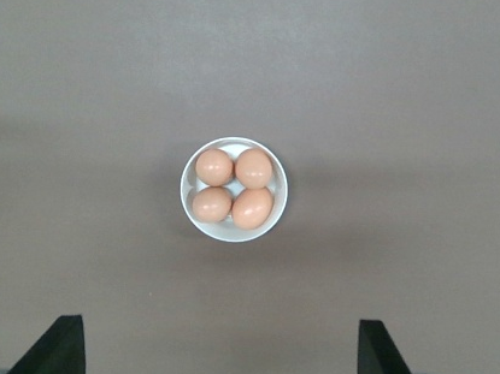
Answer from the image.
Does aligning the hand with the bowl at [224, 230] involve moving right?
No.
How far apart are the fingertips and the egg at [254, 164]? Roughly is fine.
35 cm.
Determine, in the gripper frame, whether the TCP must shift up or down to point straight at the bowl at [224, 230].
Down.
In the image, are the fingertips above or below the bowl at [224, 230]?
Below.
